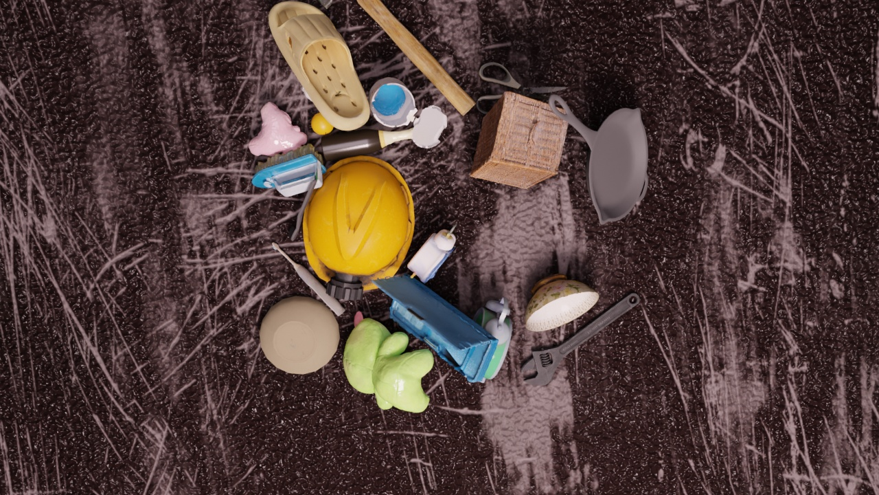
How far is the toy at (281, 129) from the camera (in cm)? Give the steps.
Edge pixels: (250, 140), (307, 140)
Real span ≈ 10.2 cm
Apparent span = 307 − 250 = 57 px
Focal length ≈ 630 px
Depth = focal length × real span ÷ apparent span = 630 × 10.2 ÷ 57 = 112.7 cm
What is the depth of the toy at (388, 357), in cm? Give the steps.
Edge pixels: (343, 358), (429, 398)
Real span ≈ 17.2 cm
Apparent span = √((429 − 343)² + (398 − 358)²) = 95 px
Depth = focal length × real span ÷ apparent span = 630 × 17.2 ÷ 95 = 114.1 cm
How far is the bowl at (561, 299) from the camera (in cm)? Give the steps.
Edge pixels: (525, 323), (598, 293)
Real span ≈ 14.7 cm
Apparent span = √((598 − 525)² + (323 − 293)²) = 79 px
Depth = focal length × real span ÷ apparent span = 630 × 14.7 ÷ 79 = 117.2 cm
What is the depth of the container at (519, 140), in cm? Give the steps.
Edge pixels: (529, 97), (509, 185)
Real span ≈ 15.4 cm
Apparent span = √((529 − 509)² + (185 − 97)²) = 90 px
Depth = focal length × real span ÷ apparent span = 630 × 15.4 ÷ 90 = 107.8 cm
